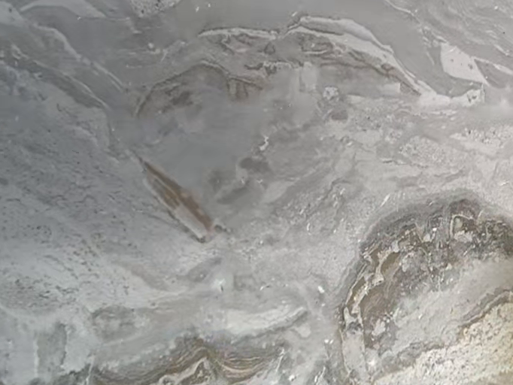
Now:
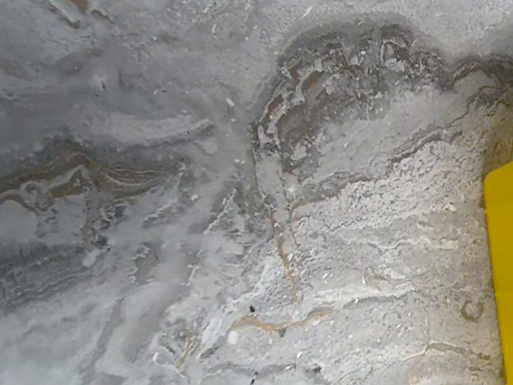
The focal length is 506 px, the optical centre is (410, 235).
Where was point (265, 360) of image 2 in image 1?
out of view
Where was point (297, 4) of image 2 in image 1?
[377, 194]
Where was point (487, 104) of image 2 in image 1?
out of view
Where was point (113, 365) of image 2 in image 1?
out of view
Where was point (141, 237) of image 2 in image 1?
out of view
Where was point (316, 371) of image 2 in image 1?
out of view
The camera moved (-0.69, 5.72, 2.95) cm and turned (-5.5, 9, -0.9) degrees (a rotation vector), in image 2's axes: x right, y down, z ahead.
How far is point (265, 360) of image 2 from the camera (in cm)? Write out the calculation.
Same point in image 1: out of view, so can't triangulate
Depth ~ 22.4 cm
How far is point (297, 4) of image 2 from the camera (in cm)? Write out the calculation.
Same point in image 1: (377, 194)
Lens distortion: small, but non-square pixels can throw off triangulation
Depth ~ 25.1 cm
